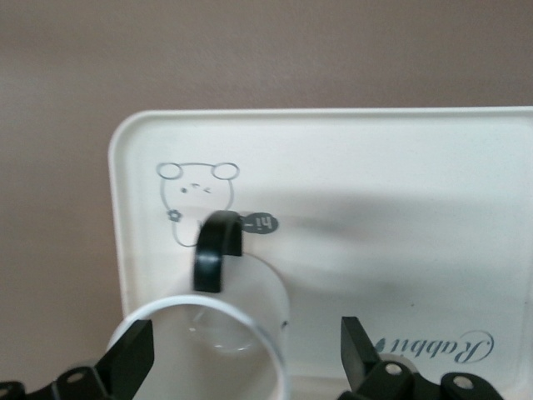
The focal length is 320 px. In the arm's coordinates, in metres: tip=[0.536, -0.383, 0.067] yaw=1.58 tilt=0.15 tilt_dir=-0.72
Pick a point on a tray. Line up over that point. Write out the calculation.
Tray: pixel (389, 216)
Where the gripper would land: (257, 295)
Offset right in the image: about 0.088 m
Offset up in the image: about 0.038 m
Image right, in the arm's axes = (cos(yaw), sin(yaw)) = (cos(1.58), sin(1.58)) = (-0.009, 1.000)
Image up, in the arm's axes = (-sin(yaw), cos(yaw)) = (-1.000, -0.009)
Move = offset right * image right + offset up * image up = 0.088 * (-0.009, 1.000) + 0.038 * (-1.000, -0.009) = (-0.039, 0.088) m
Goal = tip + move = (0.536, -0.383) + (-0.039, 0.088) = (0.497, -0.295) m
Length of the move = sqrt((-0.039)^2 + 0.088^2) = 0.096 m
Lined up before the move (within 0.02 m)? 0.096 >= 0.02, so no
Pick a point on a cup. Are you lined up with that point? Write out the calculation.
Cup: pixel (219, 342)
Where the gripper would land: (257, 295)
Offset right in the image: about -0.036 m
Offset up in the image: about -0.060 m
Image right, in the arm's axes = (cos(yaw), sin(yaw)) = (cos(1.58), sin(1.58)) = (-0.009, 1.000)
Image up, in the arm's axes = (-sin(yaw), cos(yaw)) = (-1.000, -0.009)
Move = offset right * image right + offset up * image up = -0.036 * (-0.009, 1.000) + (-0.060) * (-1.000, -0.009) = (0.060, -0.035) m
Goal = tip + move = (0.536, -0.383) + (0.060, -0.035) = (0.596, -0.418) m
Length of the move = sqrt(0.060^2 + (-0.035)^2) = 0.069 m
Lined up (within 0.02 m)? 0.069 >= 0.02, so no
